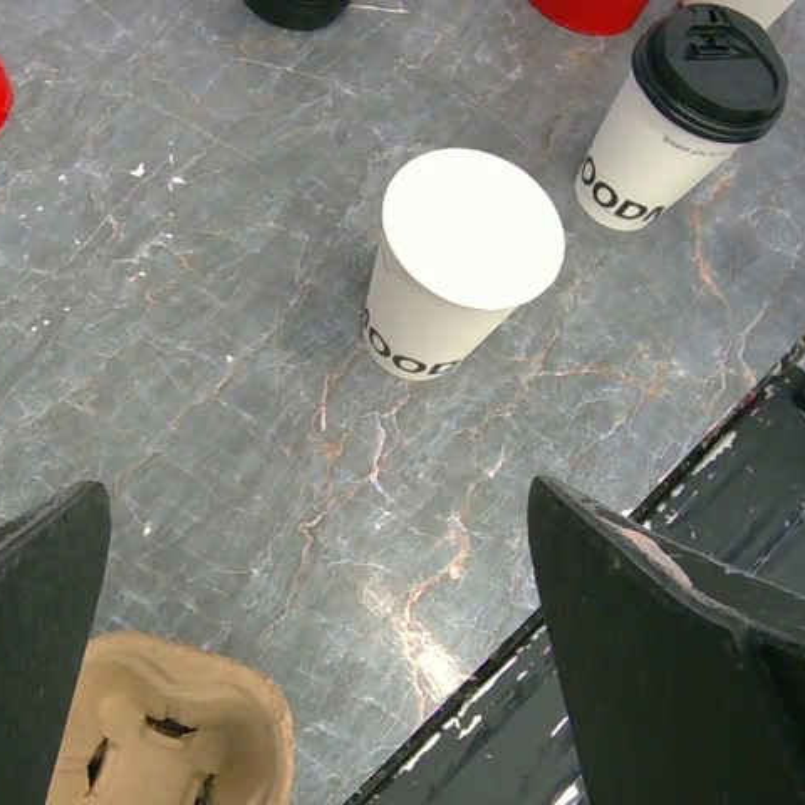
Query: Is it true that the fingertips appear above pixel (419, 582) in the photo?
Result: Yes.
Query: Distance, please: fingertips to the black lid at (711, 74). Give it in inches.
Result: The fingertips are 15.1 inches from the black lid at (711, 74).
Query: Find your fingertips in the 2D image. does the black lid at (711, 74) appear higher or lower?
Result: The black lid at (711, 74) is higher in the 2D image.
